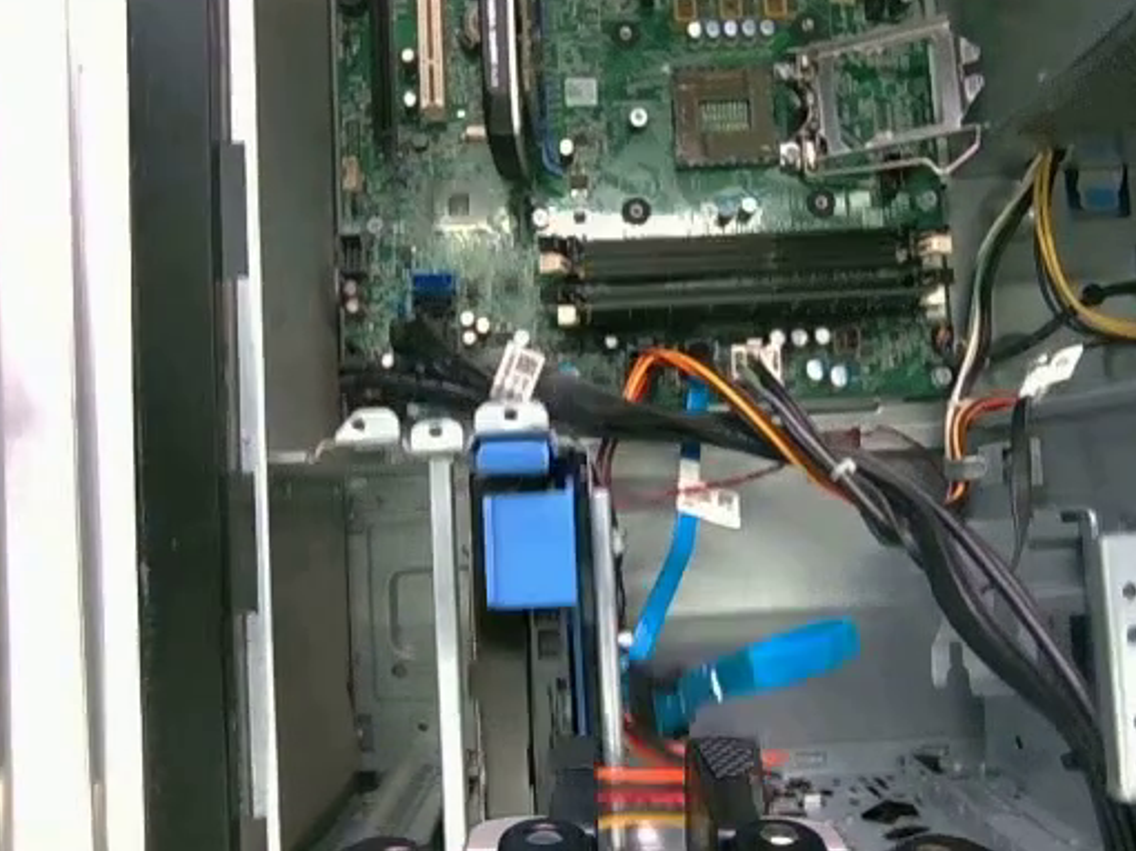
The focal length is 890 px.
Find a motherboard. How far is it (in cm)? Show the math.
Position in the image: (641, 118)
Opposite edges: (339, 147), (972, 147)
Size in pixels = 972 - 339 = 633 px
Real size ≈ 25.0 cm
Distance = focal length × real size / size in pixels = 890 × 25.0 / 633 = 35.2 cm
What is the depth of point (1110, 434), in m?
0.252
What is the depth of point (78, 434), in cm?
37.0
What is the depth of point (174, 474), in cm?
19.1
